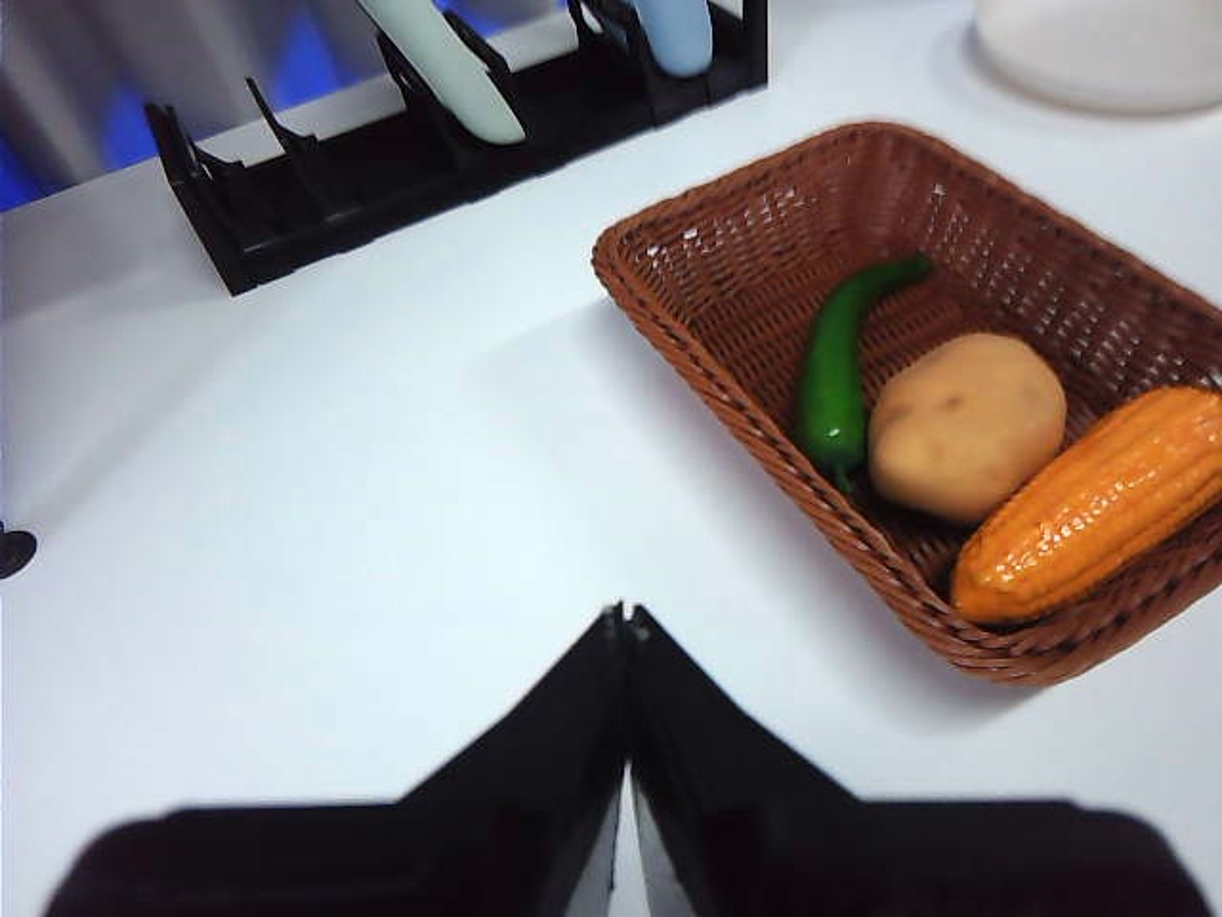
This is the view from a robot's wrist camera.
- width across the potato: 3in
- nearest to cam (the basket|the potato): the potato
